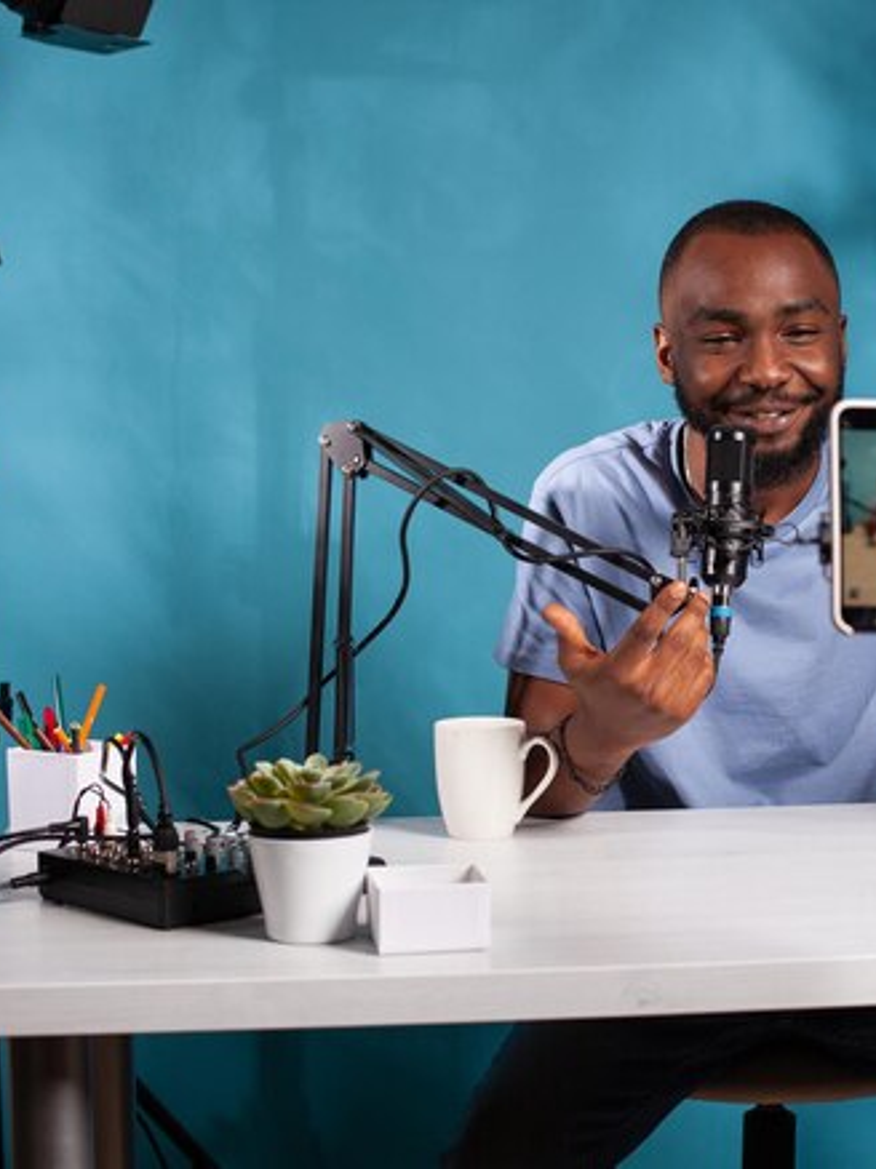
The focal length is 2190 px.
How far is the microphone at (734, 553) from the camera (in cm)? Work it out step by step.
Opposite edges: (733, 426), (718, 653)
True span across the line of sight ~ 19.6 cm
Span in the image = sqrt((733 - 718)**2 + (653 - 426)**2) = 227 px
Distance from the camera = focal length * true span / span in the image = 2190 * 19.6 / 227 = 189.1 cm
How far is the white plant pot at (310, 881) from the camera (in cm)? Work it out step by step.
Opposite edges: (248, 847), (370, 847)
True span across the line of sight ~ 9.3 cm
Span in the image = 370 - 248 = 122 px
Distance from the camera = focal length * true span / span in the image = 2190 * 9.3 / 122 = 166.9 cm
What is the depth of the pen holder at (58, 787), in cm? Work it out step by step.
Opposite edges: (6, 788), (123, 788)
True span across the line of sight ~ 11.1 cm
Span in the image = 123 - 6 = 117 px
Distance from the camera = focal length * true span / span in the image = 2190 * 11.1 / 117 = 207.8 cm
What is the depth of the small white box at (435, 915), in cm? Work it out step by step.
Opposite edges: (364, 906), (491, 906)
True span across the line of sight ~ 9.4 cm
Span in the image = 491 - 364 = 127 px
Distance from the camera = focal length * true span / span in the image = 2190 * 9.4 / 127 = 162.1 cm
